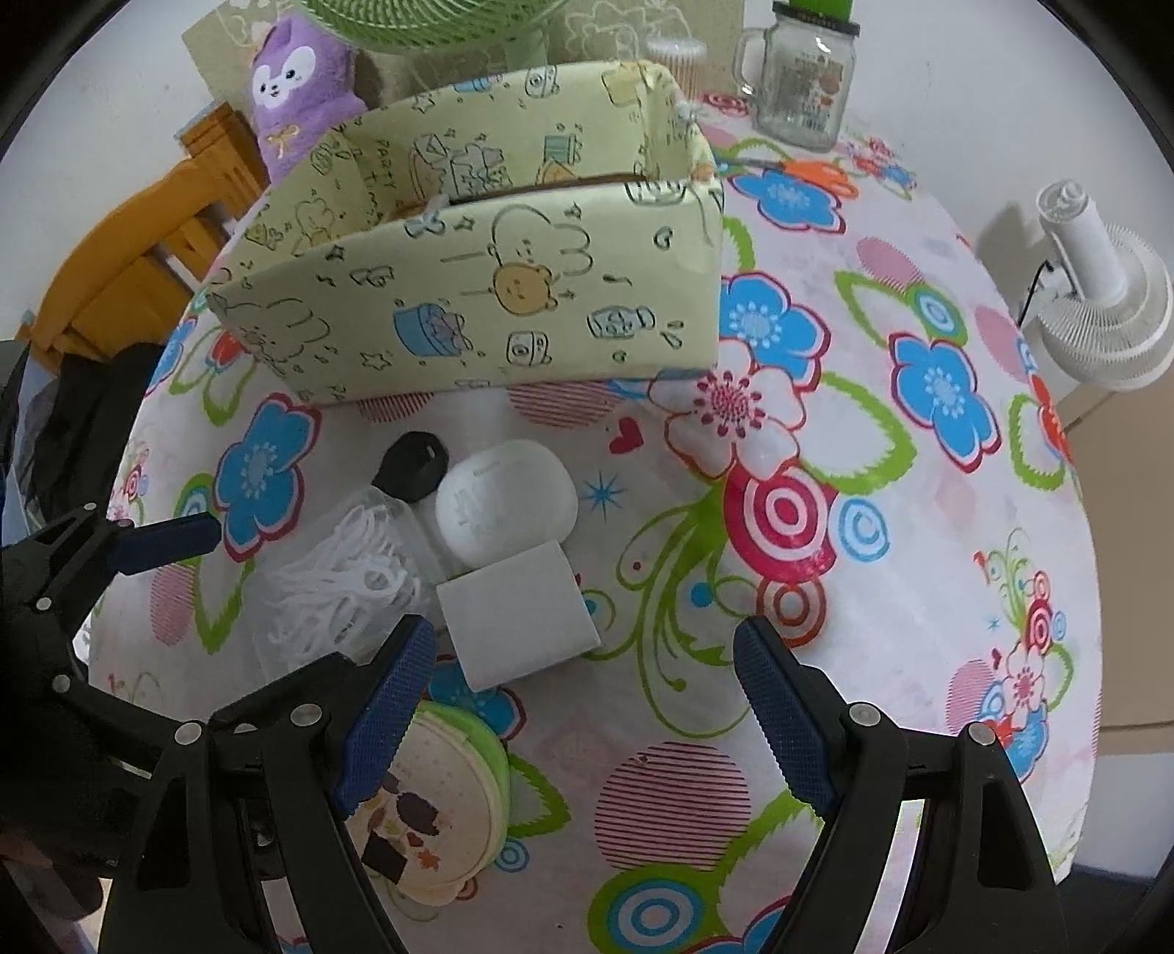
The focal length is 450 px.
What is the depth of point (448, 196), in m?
0.222
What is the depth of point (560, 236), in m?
0.113
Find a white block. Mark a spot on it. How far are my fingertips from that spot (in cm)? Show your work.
Where the fingertips would meet: pixel (587, 626), depth: about 12.9 cm
White block: pixel (515, 617), depth: about 14.1 cm
Ahead = object depth - fingertip depth = 14.1 - 12.9 = 1.2 cm
Right of the fingertips: about -2.3 cm
Down from the fingertips: about 0.0 cm
Total distance = sqrt(ahead^2 + right^2 + down^2) = sqrt(1.2^2 + (-2.3)^2 + 0.0^2) = 2.6 cm
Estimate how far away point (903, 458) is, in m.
0.170
